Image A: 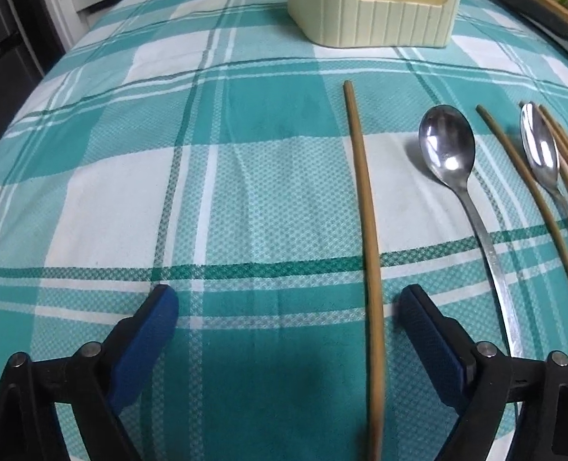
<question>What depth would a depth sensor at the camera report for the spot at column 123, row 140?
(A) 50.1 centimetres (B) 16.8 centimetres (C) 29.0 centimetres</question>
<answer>B</answer>
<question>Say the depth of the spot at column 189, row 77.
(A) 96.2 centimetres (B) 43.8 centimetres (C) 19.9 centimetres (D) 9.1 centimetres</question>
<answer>C</answer>
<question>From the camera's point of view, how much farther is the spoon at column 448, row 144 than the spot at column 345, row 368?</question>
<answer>2.9 centimetres</answer>
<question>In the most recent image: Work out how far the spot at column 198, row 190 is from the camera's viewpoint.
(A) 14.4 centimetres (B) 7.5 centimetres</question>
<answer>A</answer>
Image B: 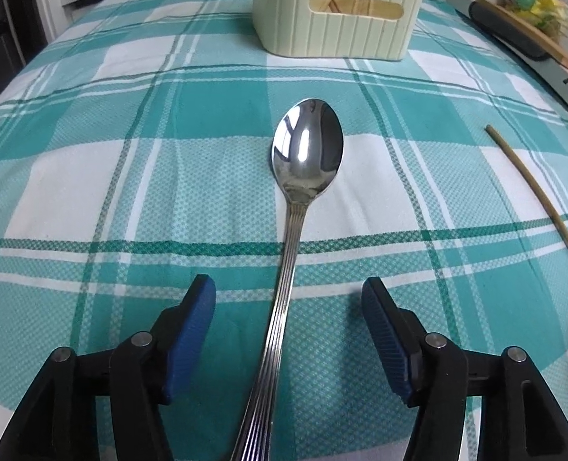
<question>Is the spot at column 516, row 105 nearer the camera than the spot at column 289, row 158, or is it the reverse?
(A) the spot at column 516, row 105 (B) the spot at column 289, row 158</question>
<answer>B</answer>
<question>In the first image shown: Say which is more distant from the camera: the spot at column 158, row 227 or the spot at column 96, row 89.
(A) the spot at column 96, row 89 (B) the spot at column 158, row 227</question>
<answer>A</answer>
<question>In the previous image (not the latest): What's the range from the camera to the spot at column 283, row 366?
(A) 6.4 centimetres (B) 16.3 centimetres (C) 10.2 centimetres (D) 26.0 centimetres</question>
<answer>C</answer>
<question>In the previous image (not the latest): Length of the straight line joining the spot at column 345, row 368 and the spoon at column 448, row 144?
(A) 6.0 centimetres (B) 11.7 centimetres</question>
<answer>B</answer>
